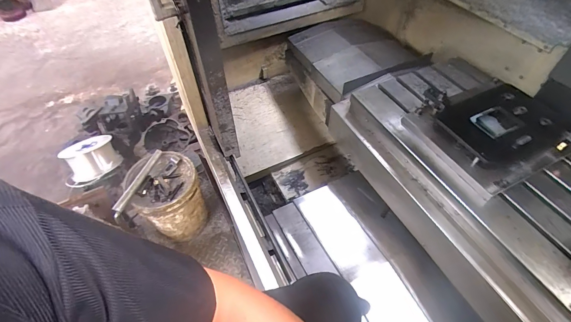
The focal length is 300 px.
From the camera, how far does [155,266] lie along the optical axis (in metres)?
0.267

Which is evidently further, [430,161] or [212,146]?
[212,146]

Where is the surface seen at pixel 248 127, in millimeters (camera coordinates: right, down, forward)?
(-218, -197, 1803)

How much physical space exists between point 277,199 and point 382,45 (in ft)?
3.134

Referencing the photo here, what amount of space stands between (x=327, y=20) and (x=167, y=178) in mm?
1302

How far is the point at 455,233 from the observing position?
3.060 feet

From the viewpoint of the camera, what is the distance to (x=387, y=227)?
1.184 metres

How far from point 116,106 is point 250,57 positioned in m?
0.859

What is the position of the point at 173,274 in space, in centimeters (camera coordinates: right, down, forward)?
(-10.4, 10.6, 28.3)

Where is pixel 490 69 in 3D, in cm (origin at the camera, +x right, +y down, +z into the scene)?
(109.1, -48.5, 161.6)

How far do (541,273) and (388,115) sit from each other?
64.1cm

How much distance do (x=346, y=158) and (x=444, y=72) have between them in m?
0.654

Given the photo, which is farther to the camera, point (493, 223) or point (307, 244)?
point (307, 244)

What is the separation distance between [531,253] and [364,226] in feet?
1.679

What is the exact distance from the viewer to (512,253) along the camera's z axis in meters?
0.835

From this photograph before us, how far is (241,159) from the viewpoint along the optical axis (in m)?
1.670

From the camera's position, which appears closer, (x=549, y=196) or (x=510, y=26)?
(x=549, y=196)

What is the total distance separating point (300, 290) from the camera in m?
0.407

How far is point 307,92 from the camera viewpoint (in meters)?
1.690

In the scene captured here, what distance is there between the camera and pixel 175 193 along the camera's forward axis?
126.5 centimetres

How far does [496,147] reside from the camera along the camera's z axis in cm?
99.0

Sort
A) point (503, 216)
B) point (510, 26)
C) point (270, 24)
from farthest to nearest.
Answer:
point (270, 24), point (510, 26), point (503, 216)

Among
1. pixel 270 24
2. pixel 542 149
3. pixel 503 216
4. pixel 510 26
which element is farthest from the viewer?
pixel 270 24
